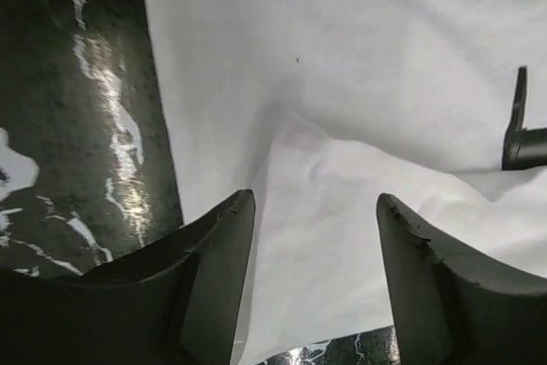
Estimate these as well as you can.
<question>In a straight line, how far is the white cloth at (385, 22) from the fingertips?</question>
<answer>10.5 centimeters</answer>
